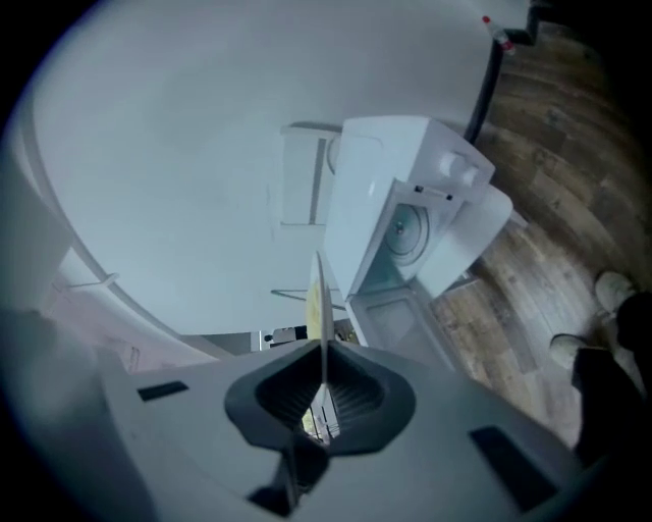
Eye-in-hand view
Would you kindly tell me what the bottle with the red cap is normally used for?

It is normally used for holding liquid, such as a drink.

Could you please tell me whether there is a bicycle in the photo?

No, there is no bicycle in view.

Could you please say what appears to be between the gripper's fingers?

A thin, pale, flat object

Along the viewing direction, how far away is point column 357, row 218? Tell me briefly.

About 0.326 m from the camera.

